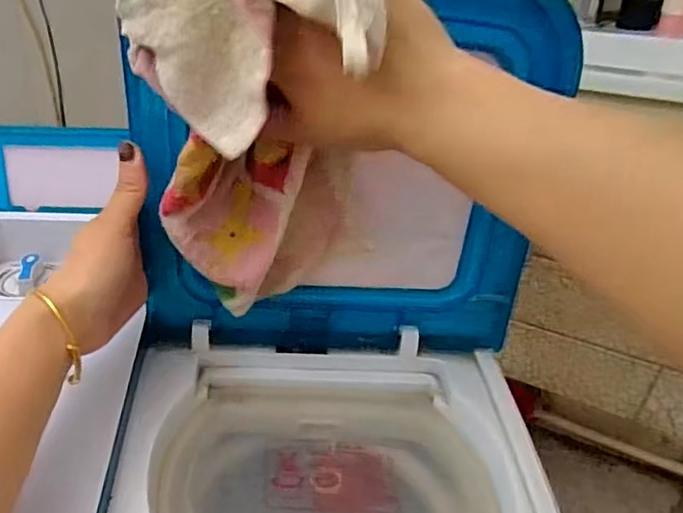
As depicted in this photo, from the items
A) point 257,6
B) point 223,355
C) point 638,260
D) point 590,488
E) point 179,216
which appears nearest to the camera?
point 638,260

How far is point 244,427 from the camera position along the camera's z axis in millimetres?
452

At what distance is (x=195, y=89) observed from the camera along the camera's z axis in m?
0.30

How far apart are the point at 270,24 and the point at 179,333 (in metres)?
0.25

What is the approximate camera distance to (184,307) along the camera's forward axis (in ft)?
1.43

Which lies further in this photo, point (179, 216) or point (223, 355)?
point (223, 355)

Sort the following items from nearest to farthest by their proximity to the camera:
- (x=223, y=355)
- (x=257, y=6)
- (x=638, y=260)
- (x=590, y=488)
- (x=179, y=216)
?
(x=638, y=260) → (x=257, y=6) → (x=179, y=216) → (x=223, y=355) → (x=590, y=488)

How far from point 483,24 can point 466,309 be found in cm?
19.7

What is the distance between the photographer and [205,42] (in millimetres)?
300

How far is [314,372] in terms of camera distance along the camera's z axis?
47.1 cm

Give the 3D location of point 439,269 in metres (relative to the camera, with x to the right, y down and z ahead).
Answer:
(0.069, 0.010, 0.454)

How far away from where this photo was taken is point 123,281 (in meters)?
0.36

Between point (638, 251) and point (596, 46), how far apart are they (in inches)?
32.16

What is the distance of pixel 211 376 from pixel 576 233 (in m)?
0.28

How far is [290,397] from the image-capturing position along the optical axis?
0.47 metres

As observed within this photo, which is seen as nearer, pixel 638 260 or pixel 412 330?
pixel 638 260

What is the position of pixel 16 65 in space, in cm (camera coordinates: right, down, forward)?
(-57.6, -33.8, 98.7)

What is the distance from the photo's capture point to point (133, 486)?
0.34m

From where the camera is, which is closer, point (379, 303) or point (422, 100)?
point (422, 100)

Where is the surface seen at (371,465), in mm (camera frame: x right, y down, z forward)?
(18, 139, 394)

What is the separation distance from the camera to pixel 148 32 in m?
0.29

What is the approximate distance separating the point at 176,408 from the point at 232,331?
75 millimetres

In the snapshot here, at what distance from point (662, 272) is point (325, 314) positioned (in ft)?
0.87
